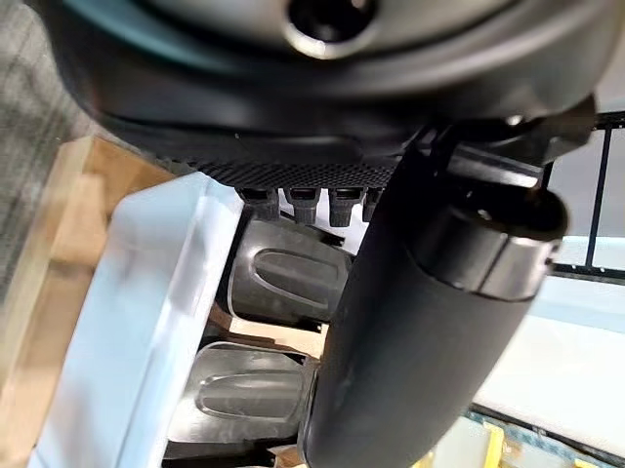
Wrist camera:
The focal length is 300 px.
Operator: I need the actual distance from pixel (488, 306) to pixel (125, 424), not the on-screen one. Answer in centimeters.
Robot: 33.2 cm
Operator: Tell me the distance between the camera and pixel (76, 149). Answer in centimeters.
Robot: 48.8 cm
Operator: Compute the depth of pixel (251, 377) in camera coordinates. Answer in centimeters.
Robot: 40.0 cm
